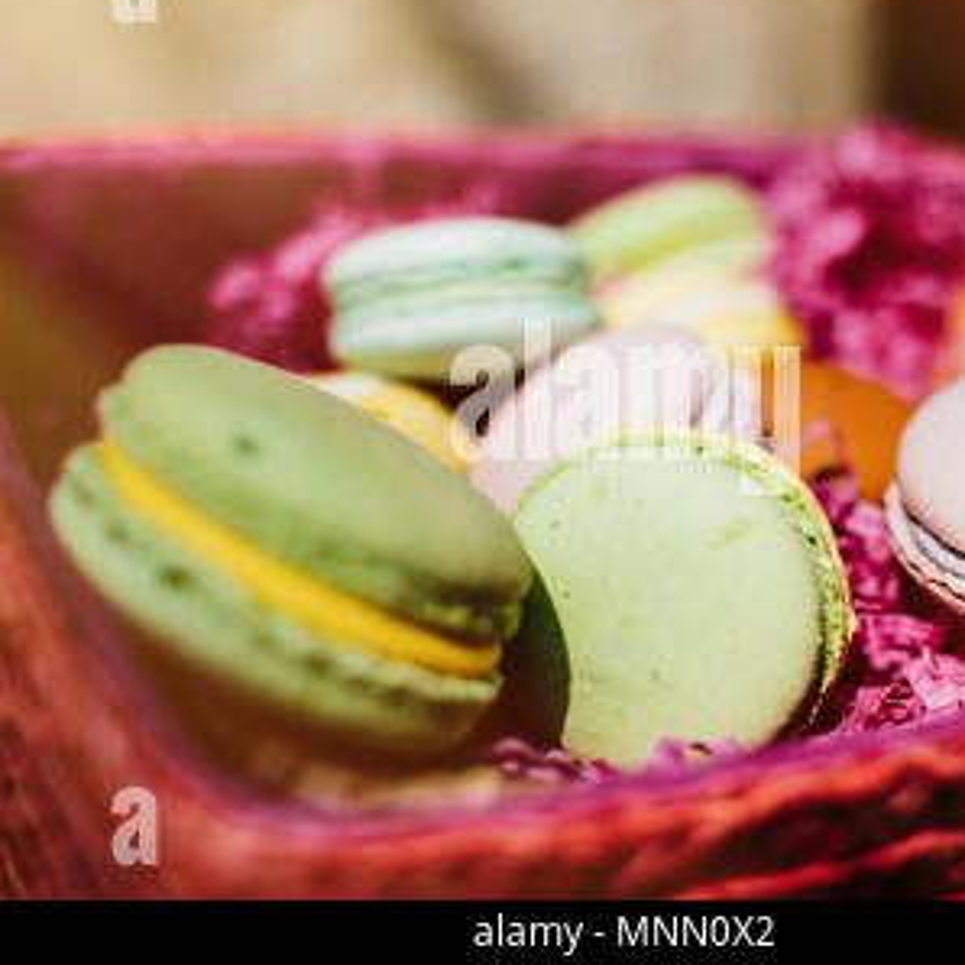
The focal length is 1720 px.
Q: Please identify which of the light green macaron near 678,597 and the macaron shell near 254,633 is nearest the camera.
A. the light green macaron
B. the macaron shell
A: B
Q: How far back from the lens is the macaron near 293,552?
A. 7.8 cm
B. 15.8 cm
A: B
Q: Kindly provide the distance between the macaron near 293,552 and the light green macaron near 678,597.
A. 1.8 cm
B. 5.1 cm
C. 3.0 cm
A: B
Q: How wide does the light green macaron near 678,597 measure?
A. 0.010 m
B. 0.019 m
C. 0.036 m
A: C
